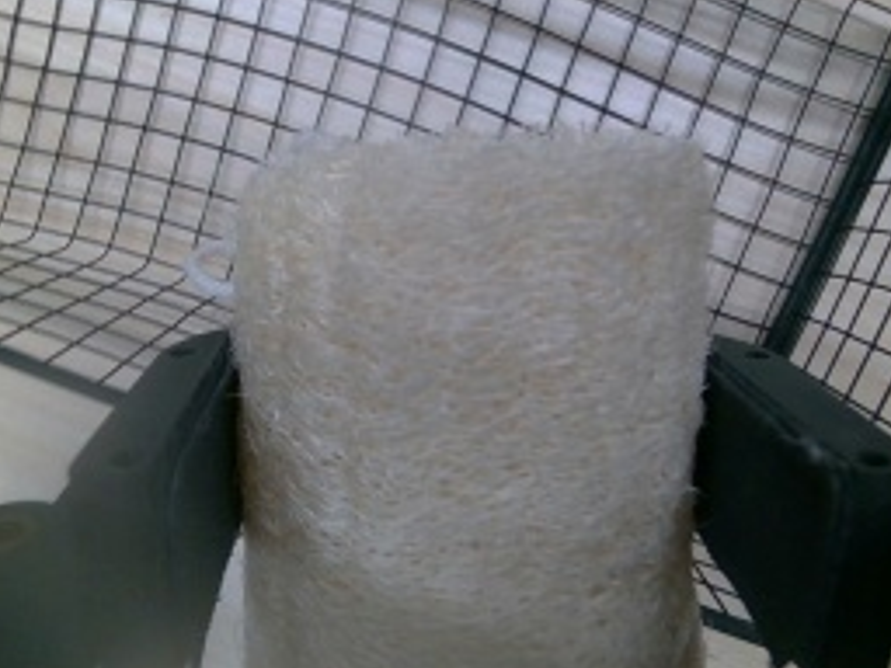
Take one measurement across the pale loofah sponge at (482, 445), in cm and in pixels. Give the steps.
Real span ≈ 5.2 cm
Endpoints: (241, 445), (694, 445)
Span in the image = 694 − 241 = 453 px
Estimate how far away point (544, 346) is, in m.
0.076
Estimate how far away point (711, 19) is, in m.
0.205
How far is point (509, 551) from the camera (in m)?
0.080
